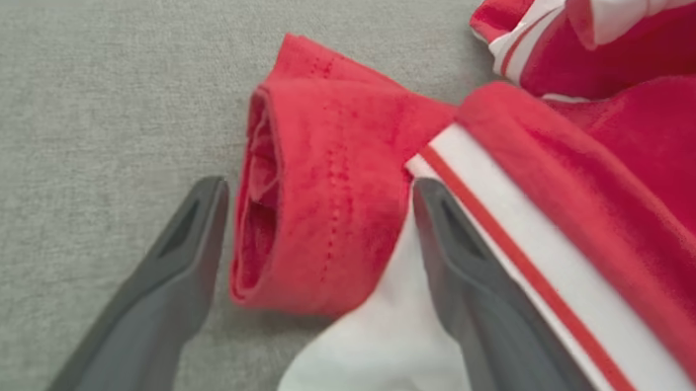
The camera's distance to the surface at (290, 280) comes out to 103 mm.
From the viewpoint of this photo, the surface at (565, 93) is 160 mm away.
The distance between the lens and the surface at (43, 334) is 106 mm.
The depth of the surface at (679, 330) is 96 mm.
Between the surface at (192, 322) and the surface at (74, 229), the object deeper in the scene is the surface at (74, 229).
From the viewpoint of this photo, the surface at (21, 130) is 143 mm away.
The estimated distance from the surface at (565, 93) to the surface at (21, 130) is 174 mm.
